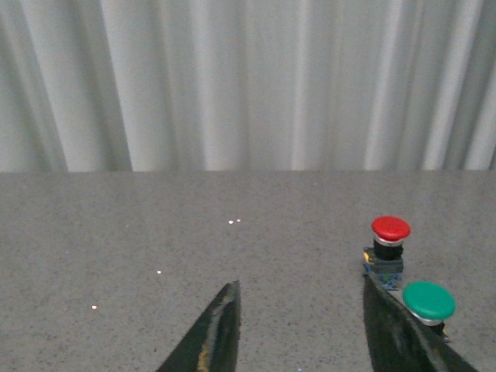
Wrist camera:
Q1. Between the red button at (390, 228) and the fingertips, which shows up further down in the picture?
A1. The fingertips

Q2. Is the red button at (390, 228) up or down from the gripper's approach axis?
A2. Down

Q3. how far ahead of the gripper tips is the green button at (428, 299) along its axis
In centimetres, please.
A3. 12.6 centimeters

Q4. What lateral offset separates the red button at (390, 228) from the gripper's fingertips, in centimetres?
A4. Right by 11.9 centimeters

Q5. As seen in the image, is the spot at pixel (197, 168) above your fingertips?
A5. Yes

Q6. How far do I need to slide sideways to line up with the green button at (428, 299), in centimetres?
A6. Right by 11.8 centimeters

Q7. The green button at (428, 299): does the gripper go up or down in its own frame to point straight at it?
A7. Down

